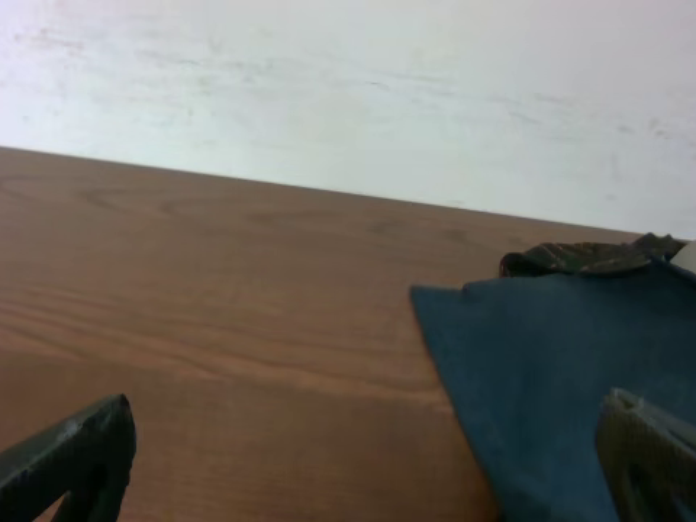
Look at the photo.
**Depth reading at the point at (179, 409)?**
29.8 centimetres

**Tell me how far into the scene the point at (32, 382) sits, measured from the camera.**
30.4 centimetres

**how far between the point at (557, 196) and the point at (274, 366)**
43.8 centimetres

**Which is the more faraway one, the point at (274, 366) or the point at (557, 196)?**
the point at (557, 196)

**I need the actual distance from the point at (580, 193) to the point at (32, 382), not the on-screen one.**
59.5 centimetres

**How far is the point at (580, 193) from me, looking through this camera?**
58.7 centimetres

